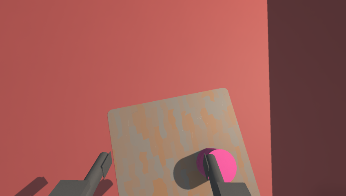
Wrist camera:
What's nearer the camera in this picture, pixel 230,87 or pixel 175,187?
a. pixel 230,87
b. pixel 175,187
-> b
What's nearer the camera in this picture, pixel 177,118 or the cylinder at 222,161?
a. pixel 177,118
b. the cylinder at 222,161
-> b
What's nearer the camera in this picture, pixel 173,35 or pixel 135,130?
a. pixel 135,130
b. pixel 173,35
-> a
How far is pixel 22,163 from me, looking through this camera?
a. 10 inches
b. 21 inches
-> a
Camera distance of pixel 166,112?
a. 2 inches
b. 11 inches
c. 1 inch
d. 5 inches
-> b
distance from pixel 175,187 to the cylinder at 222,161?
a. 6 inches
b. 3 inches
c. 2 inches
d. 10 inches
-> b
